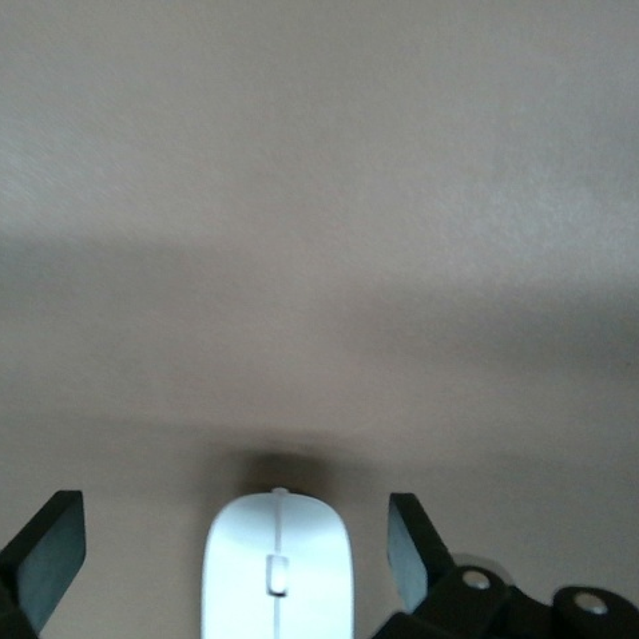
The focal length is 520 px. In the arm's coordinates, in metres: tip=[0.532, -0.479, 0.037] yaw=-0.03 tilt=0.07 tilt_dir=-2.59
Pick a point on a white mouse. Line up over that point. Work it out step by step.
White mouse: at (278, 572)
Going straight down, the gripper lands at: (250, 468)
Error right in the image ≈ 0.012 m
Error up in the image ≈ -0.032 m
Image right, in the arm's axes = (cos(yaw), sin(yaw)) = (cos(-0.03), sin(-0.03)) = (1.000, -0.030)
Image up, in the arm's axes = (-sin(yaw), cos(yaw)) = (0.030, 1.000)
Move = error right × image right + error up × image up = 0.012 × (1.000, -0.030) + (-0.032) × (0.030, 1.000) = (0.011, -0.032) m
Goal = tip + move = (0.532, -0.479) + (0.011, -0.032) = (0.543, -0.511) m
Length of the move = √(0.011² + (-0.032)²) = 0.034 m
Lined up before moving (within 0.02 m)? 0.034 ≥ 0.02, so no
